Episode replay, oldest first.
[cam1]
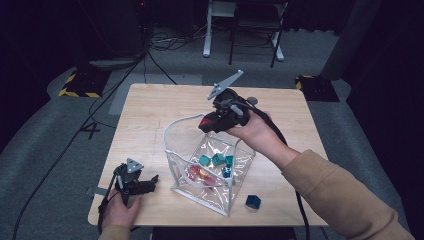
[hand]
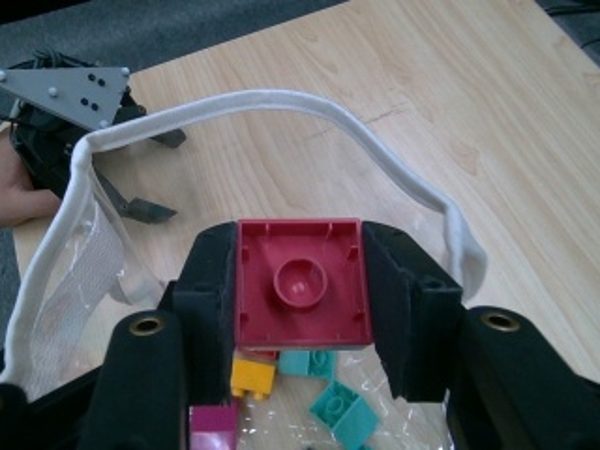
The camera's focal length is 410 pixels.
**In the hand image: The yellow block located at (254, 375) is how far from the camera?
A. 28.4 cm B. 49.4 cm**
A. 28.4 cm

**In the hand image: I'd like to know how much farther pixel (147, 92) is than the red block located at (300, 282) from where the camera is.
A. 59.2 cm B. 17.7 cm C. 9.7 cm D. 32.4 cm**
D. 32.4 cm

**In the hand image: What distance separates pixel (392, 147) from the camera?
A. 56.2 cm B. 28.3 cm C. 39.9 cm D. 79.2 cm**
C. 39.9 cm

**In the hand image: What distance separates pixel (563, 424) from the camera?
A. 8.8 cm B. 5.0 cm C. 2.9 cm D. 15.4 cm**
B. 5.0 cm

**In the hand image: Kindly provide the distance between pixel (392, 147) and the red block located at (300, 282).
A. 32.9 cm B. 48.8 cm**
A. 32.9 cm

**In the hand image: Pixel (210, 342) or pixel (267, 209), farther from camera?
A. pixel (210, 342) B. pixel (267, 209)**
B. pixel (267, 209)

